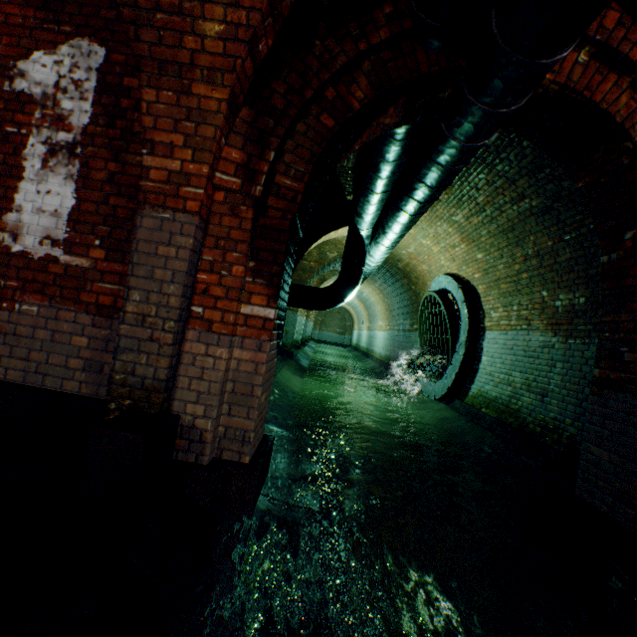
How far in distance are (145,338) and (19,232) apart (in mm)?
1480

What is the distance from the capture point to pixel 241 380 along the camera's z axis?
8.64 feet

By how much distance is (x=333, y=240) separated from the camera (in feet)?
35.7

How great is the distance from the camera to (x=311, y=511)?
288 cm

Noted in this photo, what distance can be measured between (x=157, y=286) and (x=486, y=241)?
618cm

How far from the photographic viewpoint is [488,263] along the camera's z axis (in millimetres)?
6621

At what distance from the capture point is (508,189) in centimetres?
504

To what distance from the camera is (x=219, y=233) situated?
2523 millimetres

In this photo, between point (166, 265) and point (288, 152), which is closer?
point (166, 265)

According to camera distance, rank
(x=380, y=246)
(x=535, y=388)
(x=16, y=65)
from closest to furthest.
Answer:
1. (x=16, y=65)
2. (x=535, y=388)
3. (x=380, y=246)

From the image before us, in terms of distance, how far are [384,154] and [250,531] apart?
4.52 m

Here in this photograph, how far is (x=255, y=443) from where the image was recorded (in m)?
2.81

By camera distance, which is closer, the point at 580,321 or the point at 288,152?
the point at 288,152

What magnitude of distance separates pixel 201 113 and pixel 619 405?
4321 mm

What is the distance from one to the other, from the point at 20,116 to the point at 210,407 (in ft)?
9.59

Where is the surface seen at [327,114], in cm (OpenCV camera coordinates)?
(8, -171, 267)

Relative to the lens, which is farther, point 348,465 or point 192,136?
point 348,465

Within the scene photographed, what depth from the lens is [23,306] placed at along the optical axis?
2623mm

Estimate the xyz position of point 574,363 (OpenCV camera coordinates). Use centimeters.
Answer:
(350, 62, 434)

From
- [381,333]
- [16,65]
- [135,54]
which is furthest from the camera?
[381,333]

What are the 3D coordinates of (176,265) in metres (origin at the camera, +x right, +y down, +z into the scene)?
(-1.08, -0.40, 2.42)

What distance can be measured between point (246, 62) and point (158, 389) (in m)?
2.51

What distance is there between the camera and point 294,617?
1801 mm
